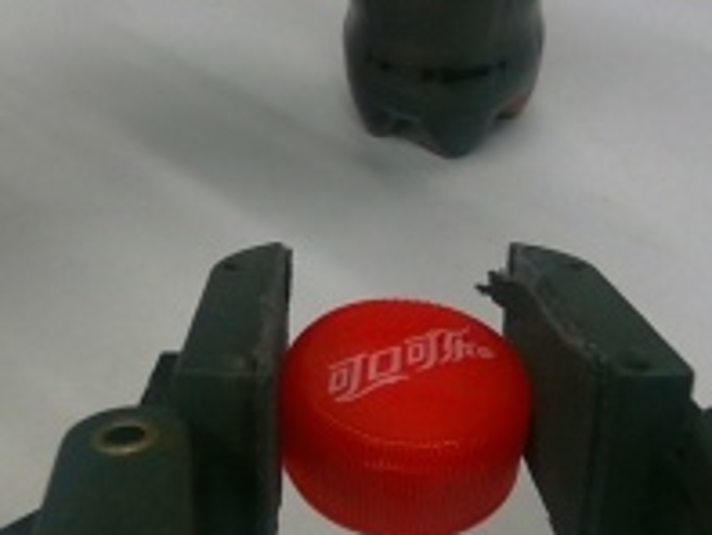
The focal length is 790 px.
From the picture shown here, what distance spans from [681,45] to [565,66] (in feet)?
0.141

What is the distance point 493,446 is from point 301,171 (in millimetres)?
183

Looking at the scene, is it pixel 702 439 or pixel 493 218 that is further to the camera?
pixel 493 218

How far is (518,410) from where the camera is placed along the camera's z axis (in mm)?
82

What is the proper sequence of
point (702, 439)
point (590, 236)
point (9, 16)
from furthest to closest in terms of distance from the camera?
point (9, 16)
point (590, 236)
point (702, 439)

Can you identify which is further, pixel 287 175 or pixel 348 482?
pixel 287 175

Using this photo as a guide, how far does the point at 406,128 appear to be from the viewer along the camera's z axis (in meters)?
0.251

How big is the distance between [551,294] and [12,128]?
24.3cm

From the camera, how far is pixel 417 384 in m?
0.079

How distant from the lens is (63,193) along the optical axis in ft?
0.829

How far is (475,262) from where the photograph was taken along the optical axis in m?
0.226

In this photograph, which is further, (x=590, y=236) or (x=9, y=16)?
(x=9, y=16)

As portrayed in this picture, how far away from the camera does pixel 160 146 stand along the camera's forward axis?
26.4cm

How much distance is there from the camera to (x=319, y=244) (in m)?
0.233

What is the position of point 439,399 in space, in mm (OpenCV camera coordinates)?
(8, 13, 78)

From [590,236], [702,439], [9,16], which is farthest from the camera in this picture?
[9,16]

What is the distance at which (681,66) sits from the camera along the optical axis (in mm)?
274

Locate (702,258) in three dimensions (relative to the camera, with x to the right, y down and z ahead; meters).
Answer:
(0.097, -0.003, 0.222)

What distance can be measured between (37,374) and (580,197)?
16.4 centimetres

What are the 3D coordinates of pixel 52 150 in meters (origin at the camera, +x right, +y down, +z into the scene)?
(-0.104, -0.040, 0.265)

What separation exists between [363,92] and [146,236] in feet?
0.262

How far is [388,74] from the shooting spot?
0.750 feet

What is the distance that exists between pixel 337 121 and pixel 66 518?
0.730 feet
